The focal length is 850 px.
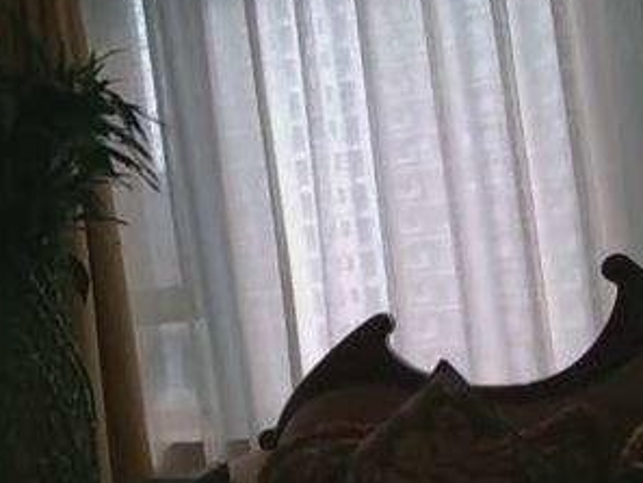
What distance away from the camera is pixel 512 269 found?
2402 mm

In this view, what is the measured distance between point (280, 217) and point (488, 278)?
69.3 cm

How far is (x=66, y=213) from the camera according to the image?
7.309 feet

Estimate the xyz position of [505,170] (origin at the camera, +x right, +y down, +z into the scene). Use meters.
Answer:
(0.528, -0.204, 2.402)

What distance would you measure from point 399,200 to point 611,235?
24.70 inches

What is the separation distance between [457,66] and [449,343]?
31.85 inches

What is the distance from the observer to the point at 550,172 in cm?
234.6

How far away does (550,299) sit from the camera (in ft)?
7.718

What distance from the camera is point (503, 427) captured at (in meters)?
1.537

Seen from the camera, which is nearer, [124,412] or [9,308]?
[9,308]

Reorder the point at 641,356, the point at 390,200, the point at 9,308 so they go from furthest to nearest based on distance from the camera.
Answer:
the point at 390,200 > the point at 9,308 > the point at 641,356

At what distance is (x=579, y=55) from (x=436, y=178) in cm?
52.8

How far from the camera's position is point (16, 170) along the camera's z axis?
2125 millimetres

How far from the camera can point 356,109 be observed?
8.493ft

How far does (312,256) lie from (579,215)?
32.51 inches

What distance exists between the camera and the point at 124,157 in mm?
2385

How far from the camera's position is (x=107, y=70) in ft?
9.709

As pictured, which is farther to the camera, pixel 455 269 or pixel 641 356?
pixel 455 269

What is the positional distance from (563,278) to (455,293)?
1.051 ft

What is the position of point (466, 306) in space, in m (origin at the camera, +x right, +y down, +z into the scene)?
(0.428, 0.191, 2.461)

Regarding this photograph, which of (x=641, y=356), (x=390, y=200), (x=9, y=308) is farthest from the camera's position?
(x=390, y=200)

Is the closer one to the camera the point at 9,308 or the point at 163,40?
the point at 9,308

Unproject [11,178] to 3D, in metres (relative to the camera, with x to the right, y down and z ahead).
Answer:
(-0.744, -0.150, 2.126)
